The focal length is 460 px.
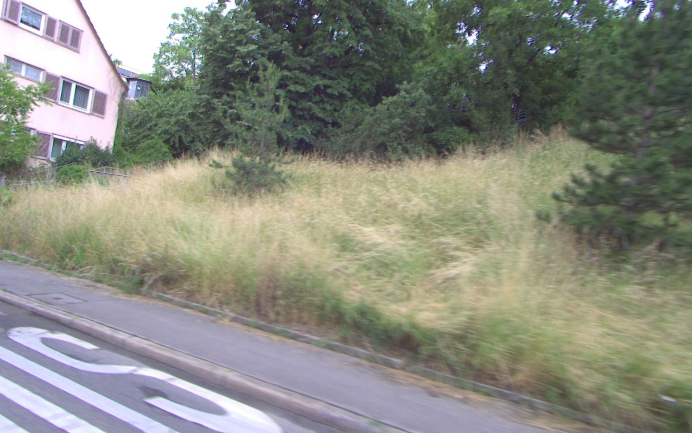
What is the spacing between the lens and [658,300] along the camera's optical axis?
676cm

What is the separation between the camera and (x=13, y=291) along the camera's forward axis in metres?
6.94

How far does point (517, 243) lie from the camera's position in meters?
8.94

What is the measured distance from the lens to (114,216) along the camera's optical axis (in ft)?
34.8

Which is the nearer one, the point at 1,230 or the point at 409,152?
the point at 1,230

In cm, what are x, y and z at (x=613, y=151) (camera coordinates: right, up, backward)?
(491, 113, -893)

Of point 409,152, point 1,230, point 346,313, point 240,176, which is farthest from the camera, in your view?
point 409,152

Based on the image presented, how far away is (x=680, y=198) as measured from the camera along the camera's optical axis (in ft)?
24.2

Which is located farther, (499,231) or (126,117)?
(126,117)

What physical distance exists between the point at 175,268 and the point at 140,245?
121 cm

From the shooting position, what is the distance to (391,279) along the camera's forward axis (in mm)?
8132

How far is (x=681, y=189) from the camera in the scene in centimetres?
716

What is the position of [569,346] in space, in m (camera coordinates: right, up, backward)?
(2.38, -1.34, -5.05)

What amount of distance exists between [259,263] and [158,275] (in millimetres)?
2059

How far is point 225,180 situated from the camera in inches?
650

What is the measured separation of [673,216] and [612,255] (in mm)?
1463

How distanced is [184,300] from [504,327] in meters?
5.05

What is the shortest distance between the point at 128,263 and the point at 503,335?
20.0ft

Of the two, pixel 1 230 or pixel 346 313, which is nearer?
pixel 346 313

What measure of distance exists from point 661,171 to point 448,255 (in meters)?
3.68

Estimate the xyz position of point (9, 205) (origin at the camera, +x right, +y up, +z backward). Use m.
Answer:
(-10.18, 0.32, -13.06)

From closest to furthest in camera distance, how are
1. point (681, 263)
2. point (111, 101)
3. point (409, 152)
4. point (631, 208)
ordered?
1. point (681, 263)
2. point (631, 208)
3. point (409, 152)
4. point (111, 101)

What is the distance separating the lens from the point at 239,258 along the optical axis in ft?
23.9
